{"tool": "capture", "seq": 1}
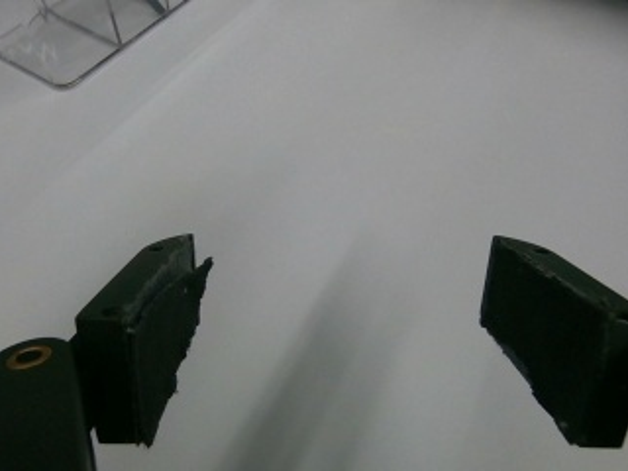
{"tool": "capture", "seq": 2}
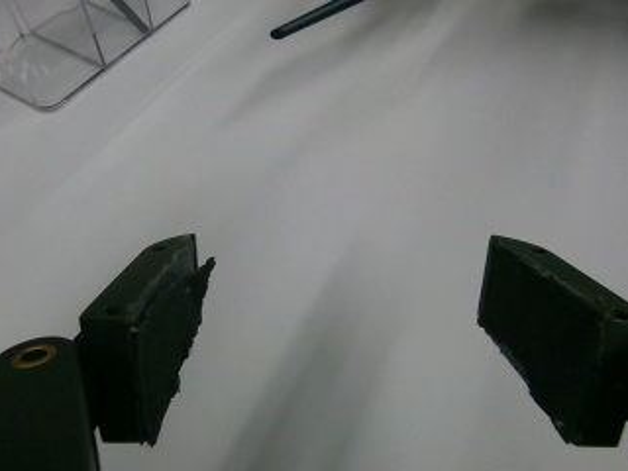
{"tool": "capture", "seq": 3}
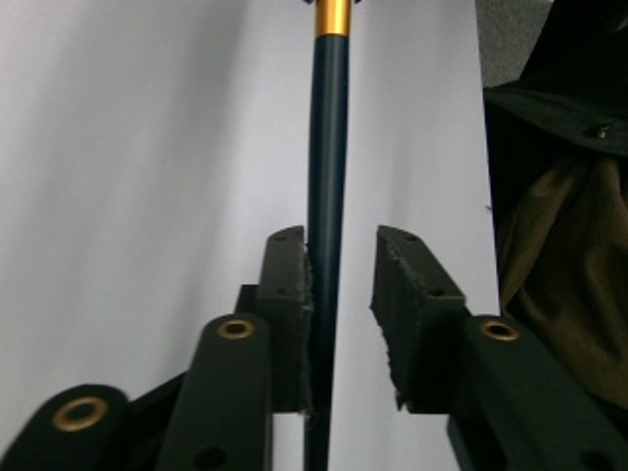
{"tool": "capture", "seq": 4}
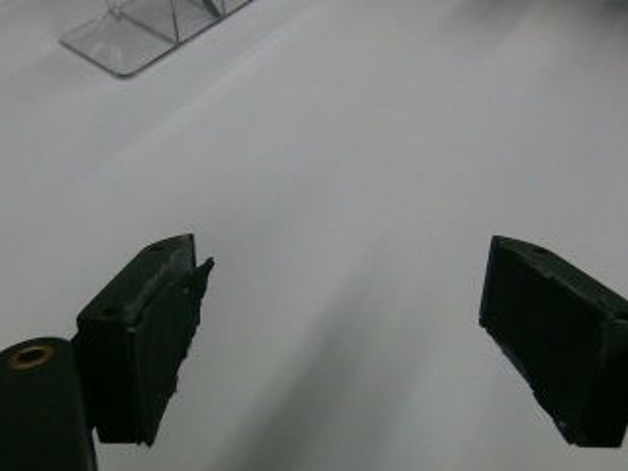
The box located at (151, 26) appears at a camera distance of 26.0 cm.
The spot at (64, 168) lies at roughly 19.9 cm from the camera.
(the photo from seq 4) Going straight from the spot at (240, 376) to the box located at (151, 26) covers 22.1 cm.
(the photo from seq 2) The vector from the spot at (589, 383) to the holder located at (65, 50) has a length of 28.5 cm.
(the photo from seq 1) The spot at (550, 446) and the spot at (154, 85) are 24.6 cm apart.
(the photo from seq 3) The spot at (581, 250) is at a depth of 25.8 cm.
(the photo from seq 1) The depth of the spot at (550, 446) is 16.0 cm.
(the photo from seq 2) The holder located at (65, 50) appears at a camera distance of 24.0 cm.
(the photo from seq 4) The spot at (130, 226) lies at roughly 18.7 cm from the camera.
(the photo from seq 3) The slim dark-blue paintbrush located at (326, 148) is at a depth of 8.7 cm.
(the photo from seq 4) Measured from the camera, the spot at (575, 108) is 27.0 cm away.
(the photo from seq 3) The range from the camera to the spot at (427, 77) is 22.4 cm.
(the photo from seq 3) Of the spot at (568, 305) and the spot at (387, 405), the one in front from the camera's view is the spot at (387, 405).
